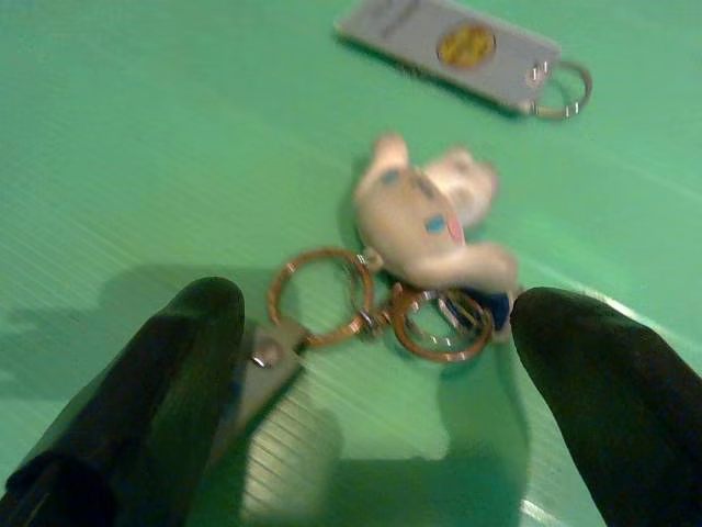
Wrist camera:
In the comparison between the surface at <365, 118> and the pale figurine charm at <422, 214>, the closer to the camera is the pale figurine charm at <422, 214>.
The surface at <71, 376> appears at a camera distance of 10.8 centimeters.
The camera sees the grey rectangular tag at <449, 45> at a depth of 15.7 centimeters.
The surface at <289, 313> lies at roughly 11.5 centimeters from the camera.
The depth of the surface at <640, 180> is 13.9 centimeters.
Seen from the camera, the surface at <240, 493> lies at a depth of 9.7 centimeters.
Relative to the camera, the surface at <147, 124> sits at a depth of 14.0 centimeters.
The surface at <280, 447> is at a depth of 10.2 centimeters.
